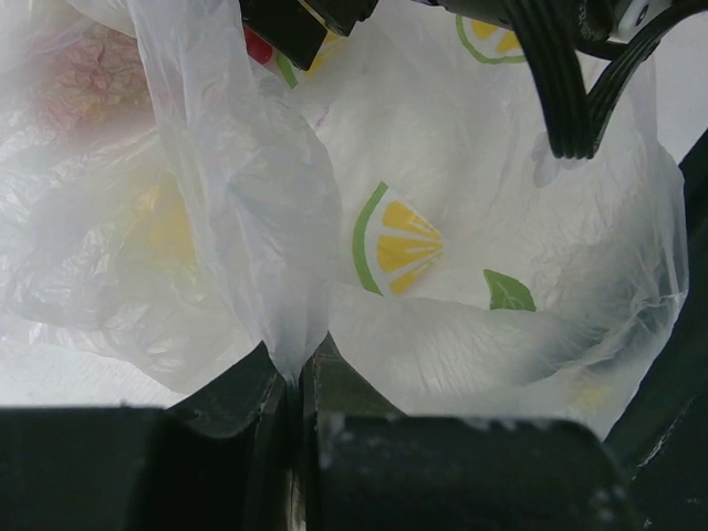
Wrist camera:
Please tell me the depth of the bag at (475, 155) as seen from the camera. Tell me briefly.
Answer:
It's roughly 29.6 cm from the lens.
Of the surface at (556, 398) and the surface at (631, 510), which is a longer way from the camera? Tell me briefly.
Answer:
The surface at (556, 398) is farther.
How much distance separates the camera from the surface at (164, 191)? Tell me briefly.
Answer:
26.8 cm from the camera.
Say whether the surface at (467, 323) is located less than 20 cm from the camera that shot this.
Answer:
No.
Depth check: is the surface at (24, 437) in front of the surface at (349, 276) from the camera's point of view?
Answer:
Yes.
